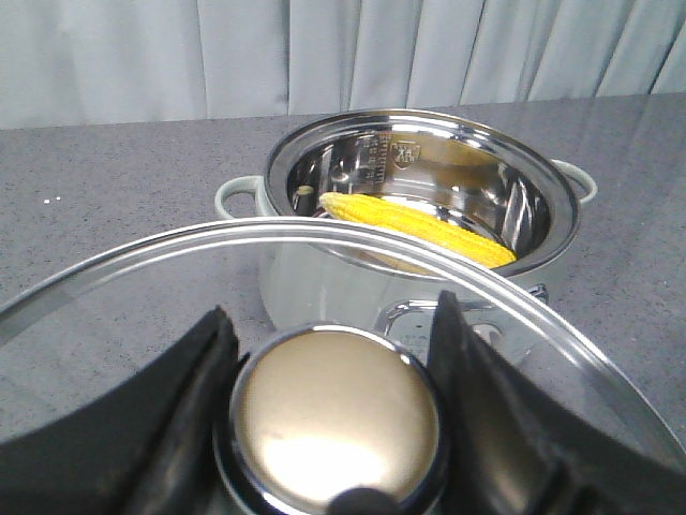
Of the lid at (322, 420) and the spot at pixel (119, 191), the one nearer the lens is the lid at (322, 420).
The real-world distance between the spot at pixel (119, 191) and the lid at (322, 420) is approximately 56 cm.
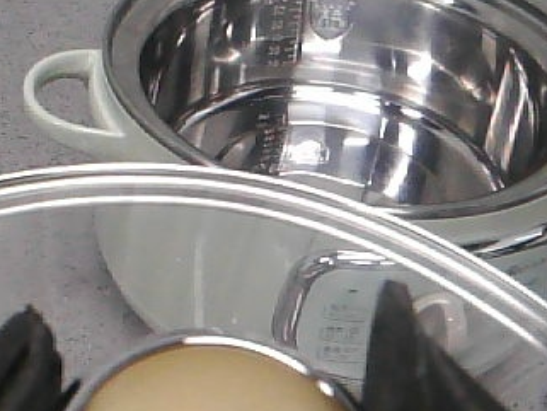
Of the spot at pixel (169, 57) and the pot at (365, 92), the one nearer the lens is the spot at pixel (169, 57).
The real-world distance between the spot at pixel (222, 401) and the pot at (365, 92) is approximately 41 cm.
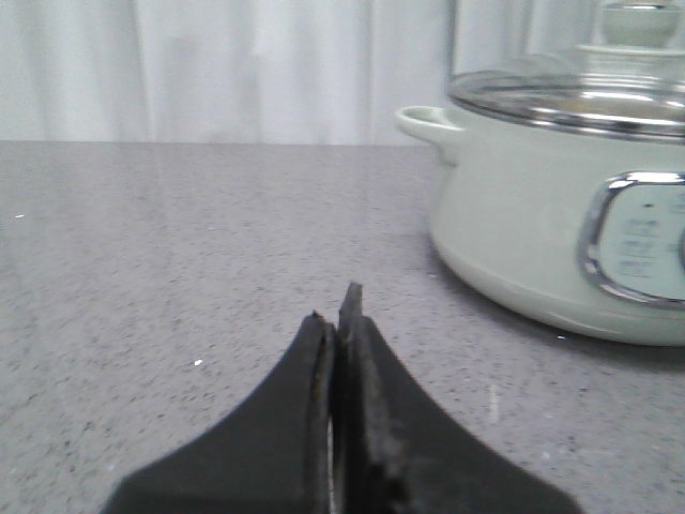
Of the pot at (514, 237) and the spot at pixel (348, 250), the one nearer the lens is the pot at (514, 237).
The real-world distance between the spot at pixel (389, 26) and the pot at (514, 237) is approximately 48 cm.
